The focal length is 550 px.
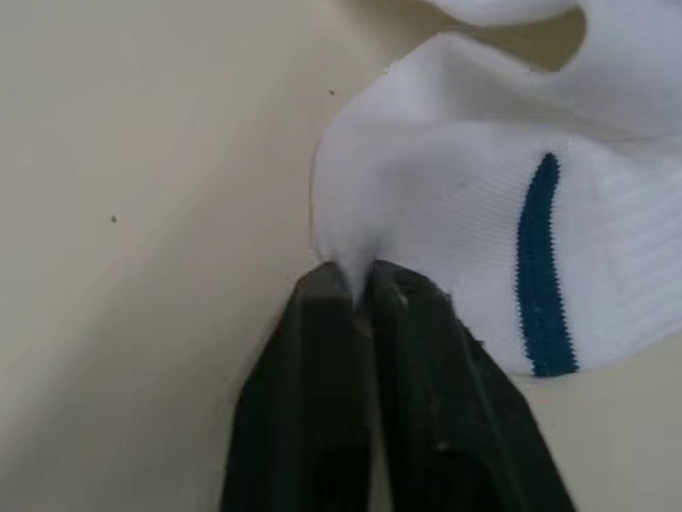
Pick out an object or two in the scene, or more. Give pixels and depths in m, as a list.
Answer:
- fabric (473, 187): 0.103 m

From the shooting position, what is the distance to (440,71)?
0.11 metres

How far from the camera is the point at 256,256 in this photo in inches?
4.03

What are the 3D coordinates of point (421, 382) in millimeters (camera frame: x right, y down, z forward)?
(9, 15, 66)

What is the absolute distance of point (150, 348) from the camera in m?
0.10

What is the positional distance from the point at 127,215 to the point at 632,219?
0.10m

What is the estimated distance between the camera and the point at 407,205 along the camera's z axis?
104mm

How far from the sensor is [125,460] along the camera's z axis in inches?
3.46

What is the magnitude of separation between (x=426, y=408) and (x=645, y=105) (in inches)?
3.04

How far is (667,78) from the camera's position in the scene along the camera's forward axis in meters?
0.10

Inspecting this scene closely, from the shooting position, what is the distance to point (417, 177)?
10.4 centimetres

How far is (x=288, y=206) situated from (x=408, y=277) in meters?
0.03

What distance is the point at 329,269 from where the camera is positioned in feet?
0.30

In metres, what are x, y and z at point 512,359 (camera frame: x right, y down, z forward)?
(0.029, 0.018, 0.098)

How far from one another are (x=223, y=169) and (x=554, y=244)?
2.55 inches
